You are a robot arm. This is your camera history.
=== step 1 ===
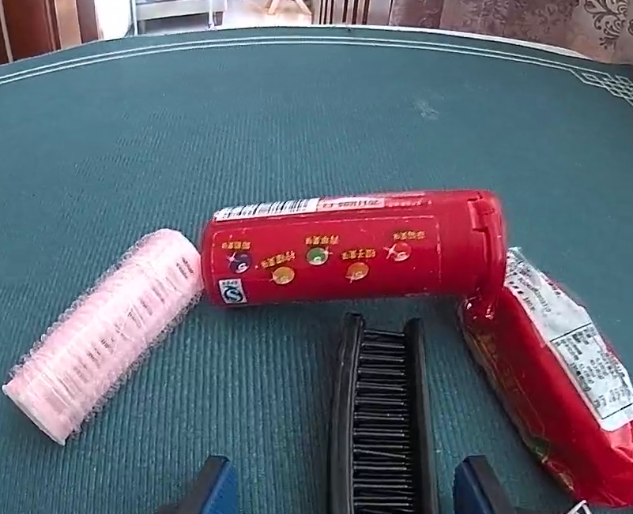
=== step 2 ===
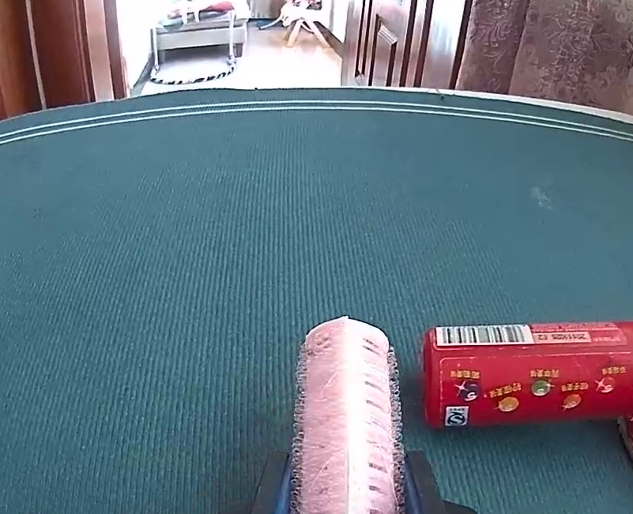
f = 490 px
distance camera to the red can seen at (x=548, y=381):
134 millimetres
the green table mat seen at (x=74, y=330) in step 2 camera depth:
181 millimetres
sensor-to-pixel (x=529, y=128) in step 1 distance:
275 millimetres
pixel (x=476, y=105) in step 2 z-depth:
373 millimetres
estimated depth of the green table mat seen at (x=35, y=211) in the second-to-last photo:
196 millimetres
